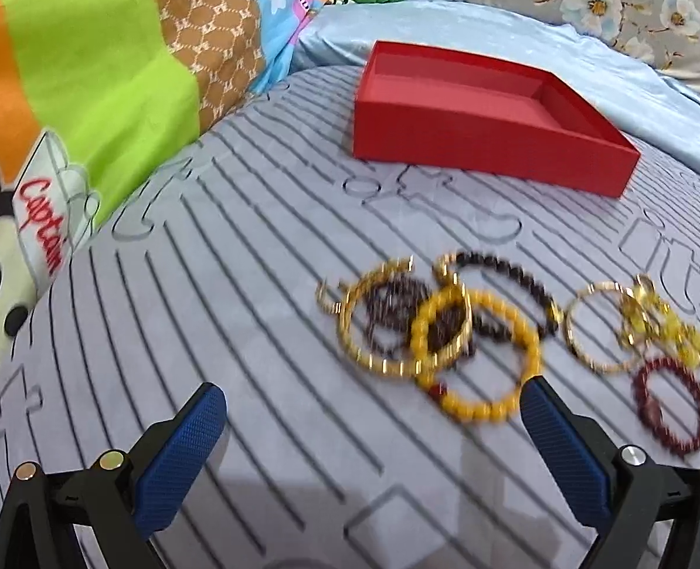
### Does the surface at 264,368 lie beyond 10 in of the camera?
No.

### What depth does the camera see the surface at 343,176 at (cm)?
About 24.5 cm from the camera.

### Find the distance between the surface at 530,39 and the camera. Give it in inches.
Somewhere near 24.4 in.

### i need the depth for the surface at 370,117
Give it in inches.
That's 9.1 in.

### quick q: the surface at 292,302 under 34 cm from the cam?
Yes.

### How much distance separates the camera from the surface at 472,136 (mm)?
233 mm or so.

